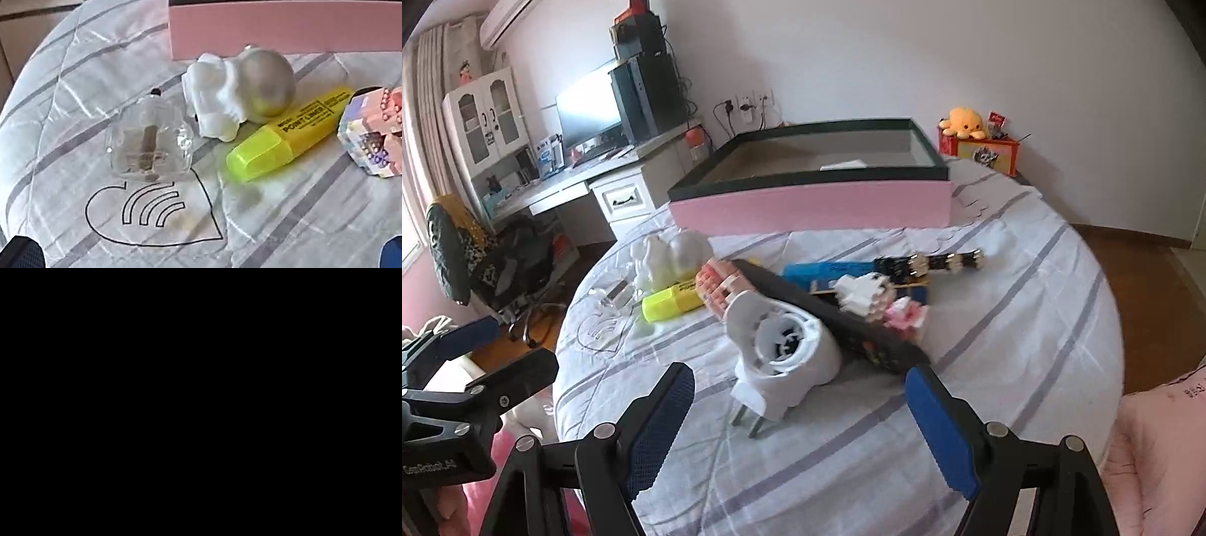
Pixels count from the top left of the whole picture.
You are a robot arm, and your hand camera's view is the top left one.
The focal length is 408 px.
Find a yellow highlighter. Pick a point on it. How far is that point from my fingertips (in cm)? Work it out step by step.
Where the fingertips would meet: at (208, 228), depth ≈ 13.1 cm
Yellow highlighter: at (285, 130), depth ≈ 22.6 cm
Ahead = object depth - fingertip depth = 22.6 - 13.1 = 9.5 cm
Right of the fingertips ≈ 4.3 cm
Down from the fingertips ≈ -3.0 cm
Straight-line distance = sqrt(ahead^2 + right^2 + down^2) = sqrt(9.5^2 + 4.3^2 + (-3.0)^2) = 10.9 cm
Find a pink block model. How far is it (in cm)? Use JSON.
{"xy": [390, 130], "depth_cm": 19.4}
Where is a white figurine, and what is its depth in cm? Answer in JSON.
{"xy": [239, 90], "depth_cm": 21.8}
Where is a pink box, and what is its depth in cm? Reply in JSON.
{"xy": [324, 24], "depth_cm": 29.7}
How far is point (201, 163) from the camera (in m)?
0.225
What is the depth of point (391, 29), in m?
0.303
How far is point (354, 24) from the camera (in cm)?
29.8
